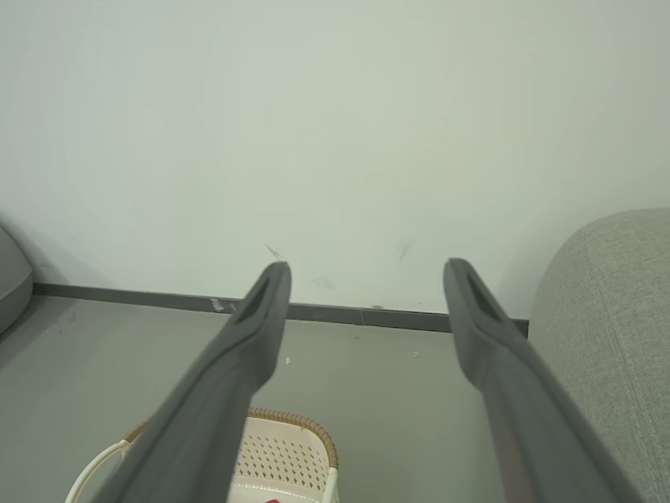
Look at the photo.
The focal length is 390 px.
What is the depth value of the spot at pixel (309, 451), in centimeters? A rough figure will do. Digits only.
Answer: 49
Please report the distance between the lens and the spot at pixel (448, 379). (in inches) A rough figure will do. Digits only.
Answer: 26
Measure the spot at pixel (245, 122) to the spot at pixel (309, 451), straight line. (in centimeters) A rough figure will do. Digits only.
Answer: 48
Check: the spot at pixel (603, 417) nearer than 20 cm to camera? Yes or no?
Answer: no
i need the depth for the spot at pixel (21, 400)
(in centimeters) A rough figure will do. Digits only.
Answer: 81
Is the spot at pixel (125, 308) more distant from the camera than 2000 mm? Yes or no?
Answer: no
